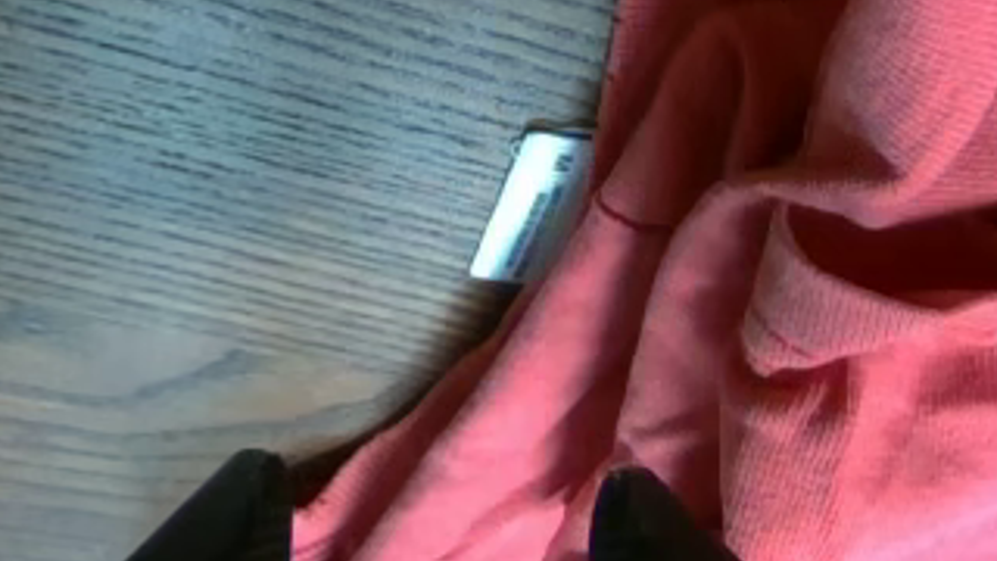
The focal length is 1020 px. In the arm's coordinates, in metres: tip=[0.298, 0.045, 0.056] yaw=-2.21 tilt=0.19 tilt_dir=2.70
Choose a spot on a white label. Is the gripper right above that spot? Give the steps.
White label: at (540, 204)
Going straight down, the gripper lands at: (428, 105)
Error right in the image ≈ 0.018 m
Error up in the image ≈ -0.020 m
Image right, in the arm's axes = (cos(yaw), sin(yaw)) = (cos(-2.21), sin(-2.21)) = (-0.597, -0.803)
Image up, in the arm's axes = (-sin(yaw), cos(yaw)) = (0.803, -0.597)
Move = error right · image right + error up · image up = 0.018 · (-0.597, -0.803) + (-0.020) · (0.803, -0.597) = (-0.027, -0.003) m
New position = tip + move = (0.298, 0.045) + (-0.027, -0.003) = (0.271, 0.042) m
Distance to move = √((-0.027)² + (-0.003)²) = 0.027 m
Lined up (within 0.02 m)? 0.027 ≥ 0.02, so no
